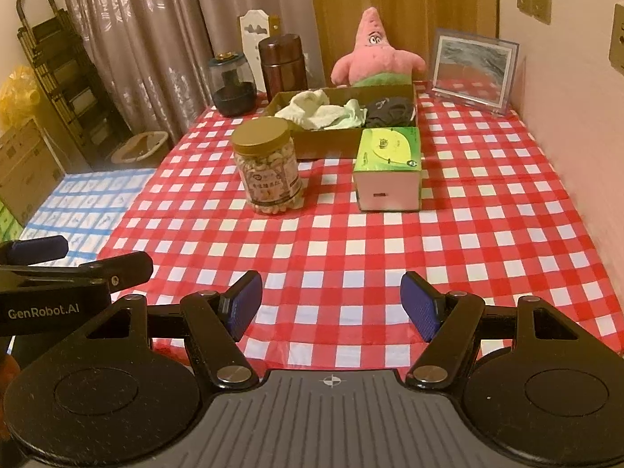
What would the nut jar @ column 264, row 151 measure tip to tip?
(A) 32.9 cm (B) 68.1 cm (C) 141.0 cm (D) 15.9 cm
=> (D)
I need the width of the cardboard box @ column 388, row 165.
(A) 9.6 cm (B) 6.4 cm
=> (A)
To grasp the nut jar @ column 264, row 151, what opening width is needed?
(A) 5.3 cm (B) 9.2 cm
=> (B)
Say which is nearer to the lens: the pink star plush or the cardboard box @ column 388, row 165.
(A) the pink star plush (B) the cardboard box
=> (B)
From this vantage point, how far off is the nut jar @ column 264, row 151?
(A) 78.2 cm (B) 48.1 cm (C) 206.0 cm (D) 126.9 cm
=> (B)
